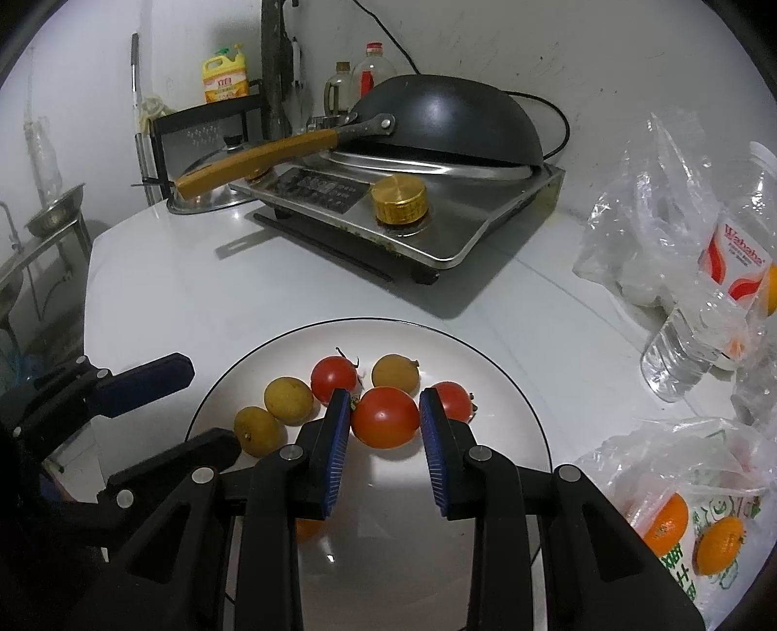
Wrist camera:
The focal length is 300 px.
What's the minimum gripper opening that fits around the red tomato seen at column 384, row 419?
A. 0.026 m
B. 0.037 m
A

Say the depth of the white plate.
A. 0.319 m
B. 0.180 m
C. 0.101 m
C

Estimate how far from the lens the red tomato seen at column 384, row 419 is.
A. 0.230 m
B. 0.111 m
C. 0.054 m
B

